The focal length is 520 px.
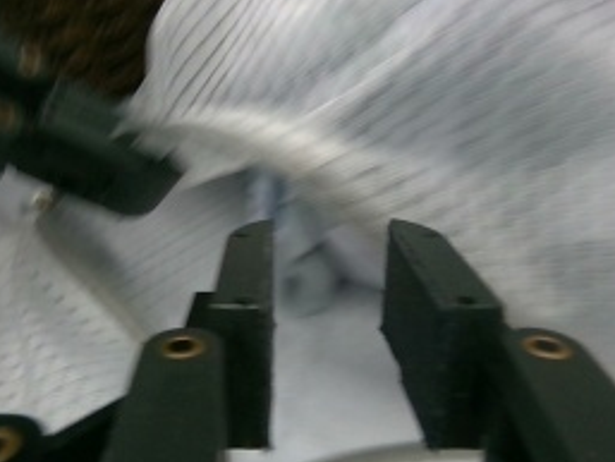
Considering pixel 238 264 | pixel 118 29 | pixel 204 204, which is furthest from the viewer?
pixel 118 29

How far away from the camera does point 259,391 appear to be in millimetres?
78

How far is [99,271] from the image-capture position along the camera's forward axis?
188mm

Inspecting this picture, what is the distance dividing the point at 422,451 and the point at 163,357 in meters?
0.120

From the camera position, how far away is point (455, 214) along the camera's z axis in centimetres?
14.2

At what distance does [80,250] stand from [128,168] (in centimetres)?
6.6

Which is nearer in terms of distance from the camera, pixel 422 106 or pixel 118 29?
pixel 422 106

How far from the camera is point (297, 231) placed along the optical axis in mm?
178

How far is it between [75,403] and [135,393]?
0.123 m

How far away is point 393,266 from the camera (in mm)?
101

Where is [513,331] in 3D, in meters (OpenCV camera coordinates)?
(0.030, 0.014, 0.076)

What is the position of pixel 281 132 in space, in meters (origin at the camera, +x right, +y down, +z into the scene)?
(-0.007, -0.027, 0.142)

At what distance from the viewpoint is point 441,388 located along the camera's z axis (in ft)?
0.257

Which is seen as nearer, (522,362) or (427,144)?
(522,362)

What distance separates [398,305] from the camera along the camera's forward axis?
96 millimetres

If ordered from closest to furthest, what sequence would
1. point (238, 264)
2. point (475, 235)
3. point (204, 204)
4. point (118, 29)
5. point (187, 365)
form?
1. point (187, 365)
2. point (238, 264)
3. point (475, 235)
4. point (204, 204)
5. point (118, 29)

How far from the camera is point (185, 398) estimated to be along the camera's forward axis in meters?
0.060

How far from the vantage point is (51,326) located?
17.6 centimetres

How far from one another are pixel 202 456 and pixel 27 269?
0.519 feet

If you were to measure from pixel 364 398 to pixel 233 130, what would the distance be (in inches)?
3.77

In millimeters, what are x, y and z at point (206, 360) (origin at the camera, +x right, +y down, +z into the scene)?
(-13, 17, 67)

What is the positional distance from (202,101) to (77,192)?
0.044 m
